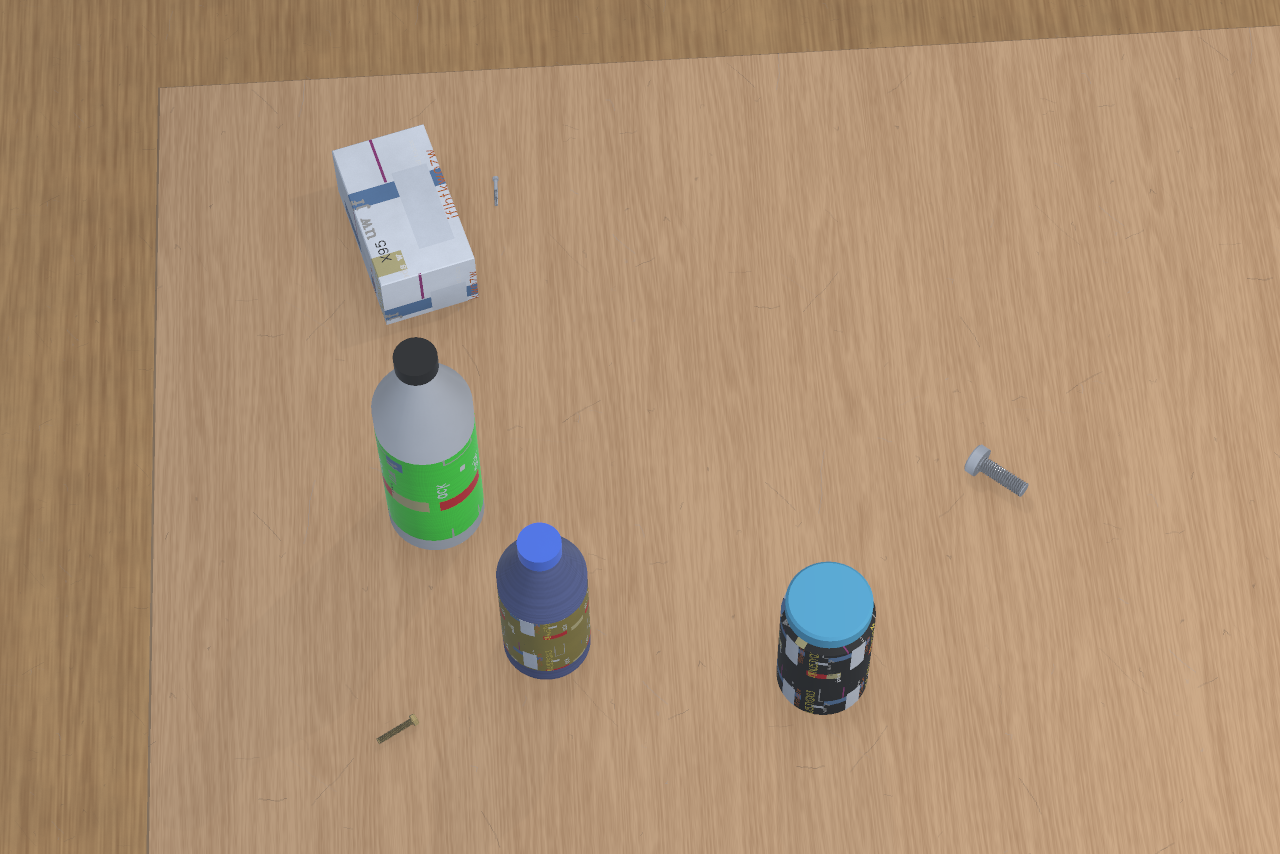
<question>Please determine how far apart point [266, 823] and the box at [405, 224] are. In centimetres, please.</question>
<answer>About 46 cm</answer>
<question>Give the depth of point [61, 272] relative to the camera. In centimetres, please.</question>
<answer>About 342 cm</answer>
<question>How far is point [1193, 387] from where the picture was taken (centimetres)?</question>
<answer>About 232 cm</answer>
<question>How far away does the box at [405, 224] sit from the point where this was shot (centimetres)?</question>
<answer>About 232 cm</answer>
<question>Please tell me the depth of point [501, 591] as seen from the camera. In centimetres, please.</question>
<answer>About 212 cm</answer>
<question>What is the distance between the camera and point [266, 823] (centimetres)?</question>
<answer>About 216 cm</answer>
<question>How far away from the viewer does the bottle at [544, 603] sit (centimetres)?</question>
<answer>About 211 cm</answer>
